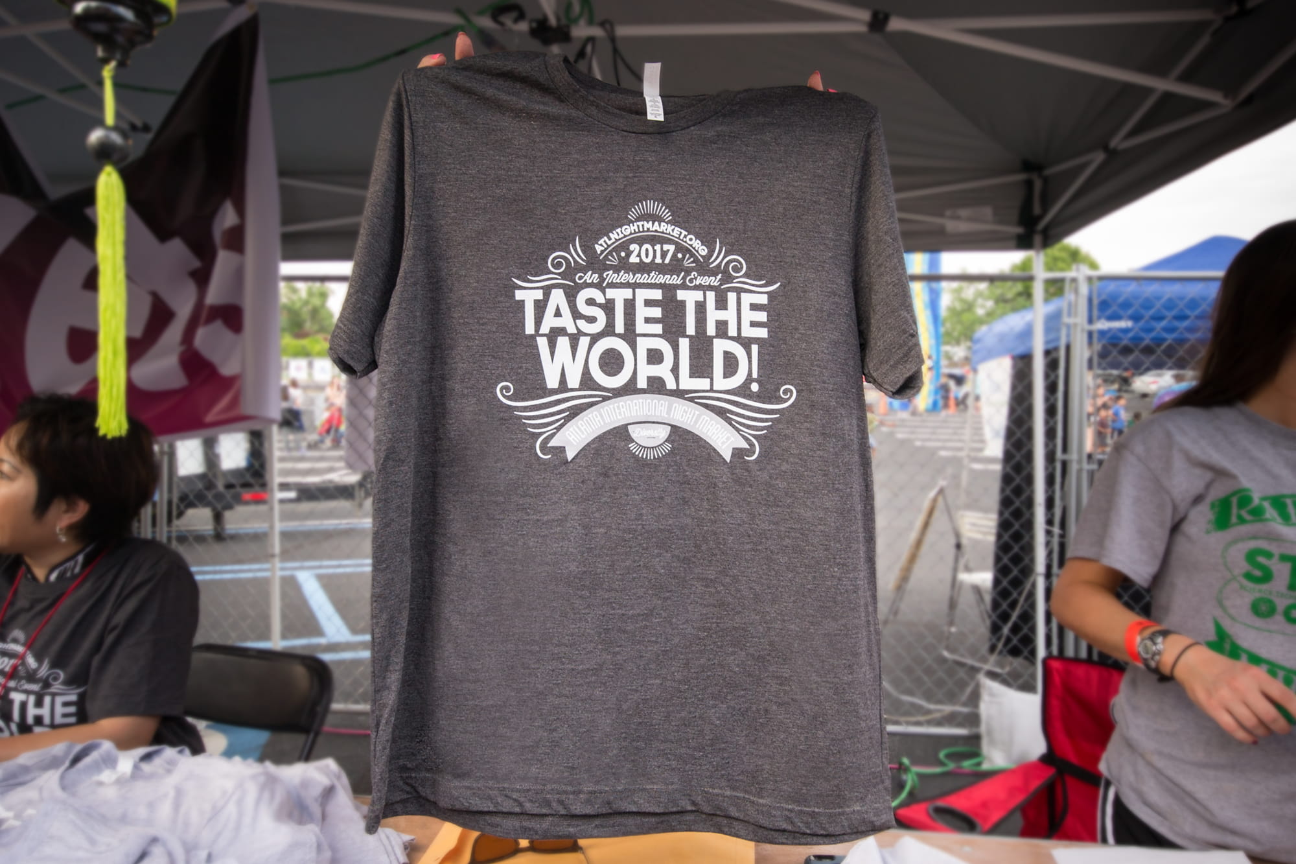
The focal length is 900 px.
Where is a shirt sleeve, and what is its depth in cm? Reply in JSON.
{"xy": [377, 243], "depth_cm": 85.1}
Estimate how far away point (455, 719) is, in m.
0.819
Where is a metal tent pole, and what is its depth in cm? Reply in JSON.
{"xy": [1038, 446], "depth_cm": 230.0}
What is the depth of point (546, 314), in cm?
84.6
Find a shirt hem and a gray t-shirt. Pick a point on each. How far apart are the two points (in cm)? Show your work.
Shirt hem: pixel (635, 815), depth ≈ 81.5 cm
Gray t-shirt: pixel (628, 454), depth ≈ 84.0 cm
Offset in the image plane ≈ 32.5 cm
Depth offset = 84.0 − 81.5 = 2.5 cm
Straight-line distance = √(offset in the image plane² + depth offset²) = √(32.5² + 2.5²) = 32.6 cm
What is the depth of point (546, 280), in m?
0.851
